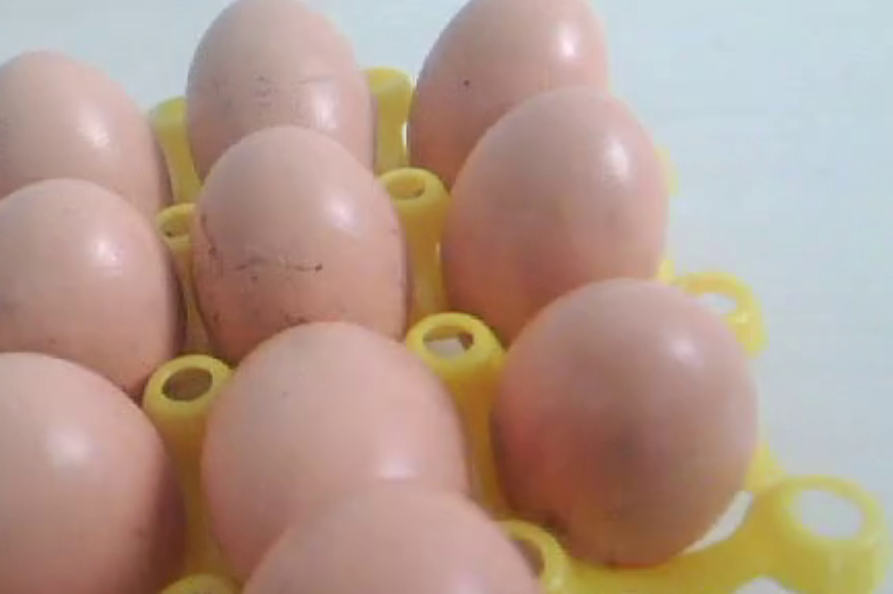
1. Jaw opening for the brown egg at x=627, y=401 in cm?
about 4.1 cm
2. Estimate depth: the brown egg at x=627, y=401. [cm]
about 15.0 cm
